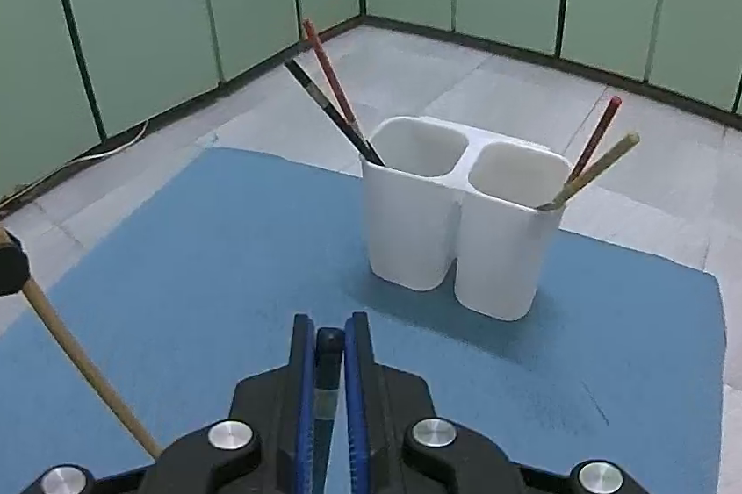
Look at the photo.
For the white two-compartment holder at (461,193), the width is 14 centimeters.
The range from the camera to the white two-compartment holder at (461,193) is 35 centimeters.
